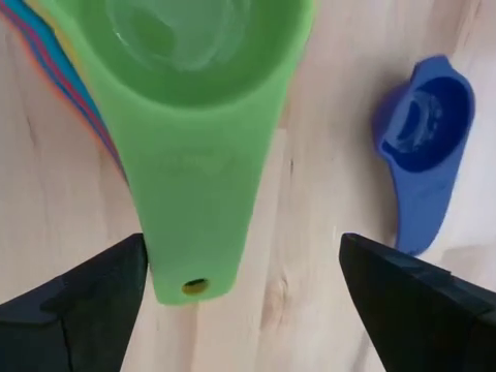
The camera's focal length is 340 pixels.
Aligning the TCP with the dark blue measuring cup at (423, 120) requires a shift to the right.
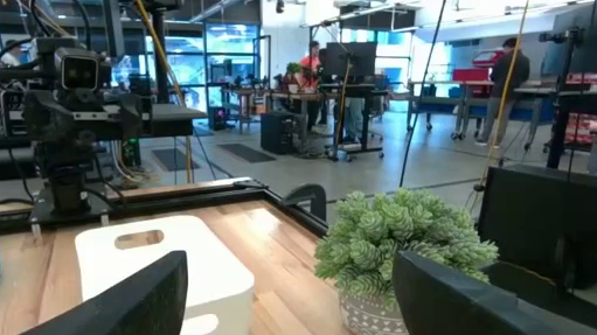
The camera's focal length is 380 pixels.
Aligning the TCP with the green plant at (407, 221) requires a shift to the right.
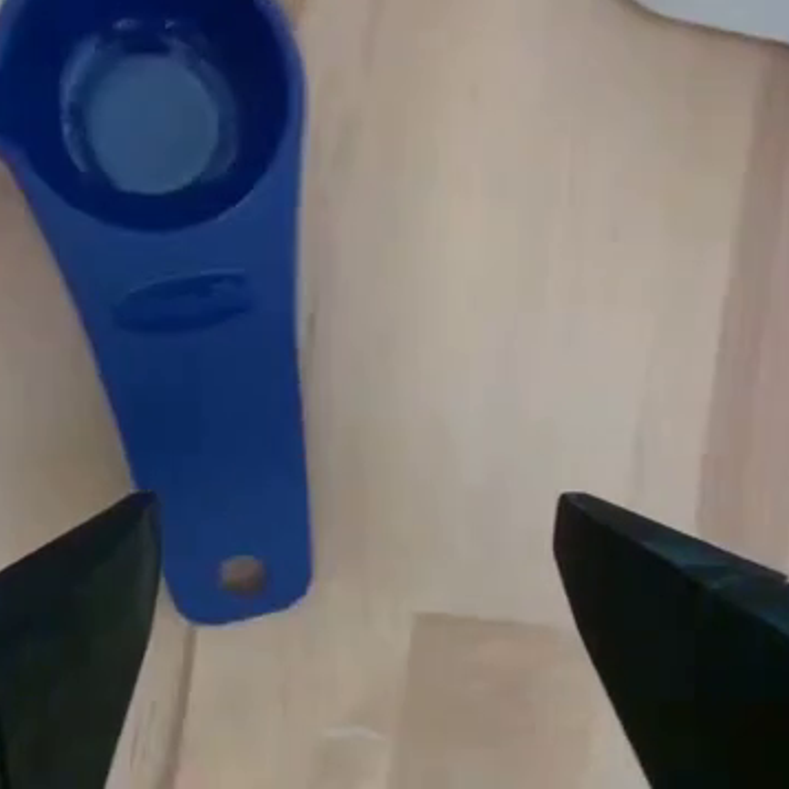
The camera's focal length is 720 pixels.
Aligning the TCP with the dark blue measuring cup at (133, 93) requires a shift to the left.
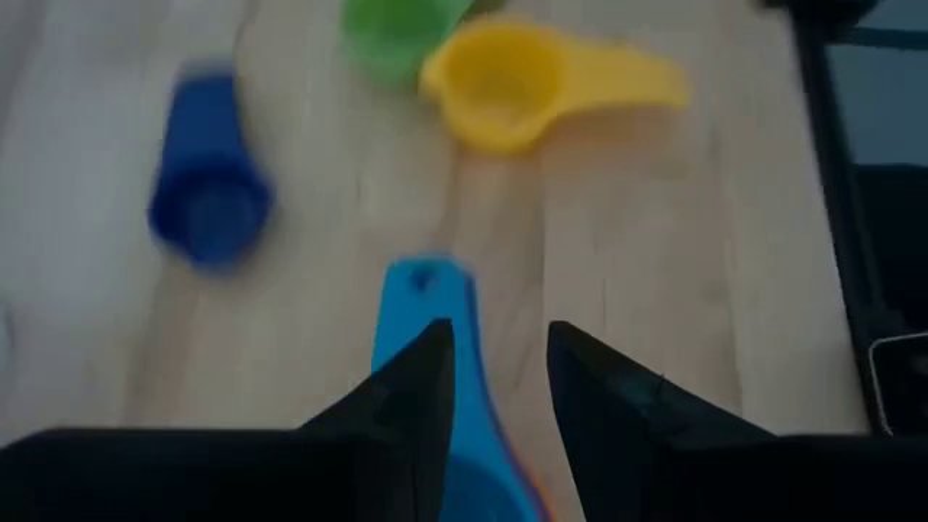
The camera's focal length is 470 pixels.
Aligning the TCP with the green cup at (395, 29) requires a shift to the left.
